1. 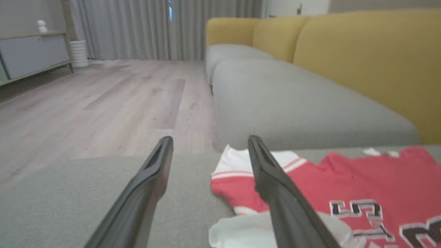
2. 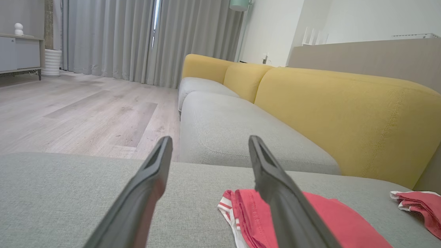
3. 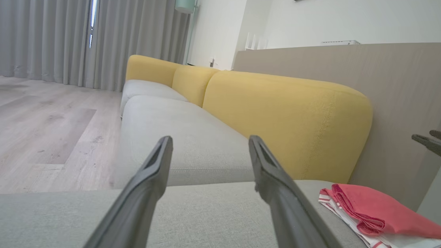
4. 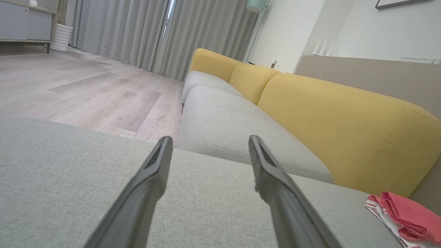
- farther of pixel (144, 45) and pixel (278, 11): Pixel (144, 45)
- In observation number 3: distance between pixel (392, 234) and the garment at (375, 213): 1.5 inches
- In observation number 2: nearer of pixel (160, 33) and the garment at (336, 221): The garment at (336, 221)
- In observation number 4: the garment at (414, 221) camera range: 14.7 inches
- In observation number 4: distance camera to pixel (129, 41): 128.0 inches
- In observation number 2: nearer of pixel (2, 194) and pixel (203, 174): Pixel (2, 194)
